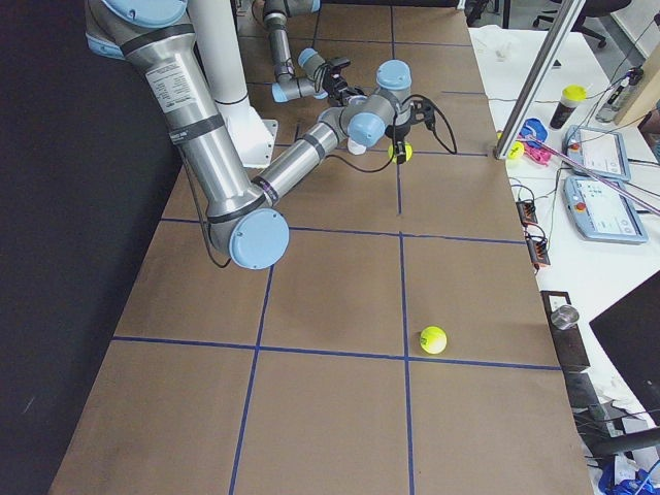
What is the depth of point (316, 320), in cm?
106.7
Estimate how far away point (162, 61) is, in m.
0.58
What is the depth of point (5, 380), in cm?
80.0
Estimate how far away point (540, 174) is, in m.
1.54
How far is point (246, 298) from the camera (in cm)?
110.8
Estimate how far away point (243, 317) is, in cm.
107.5
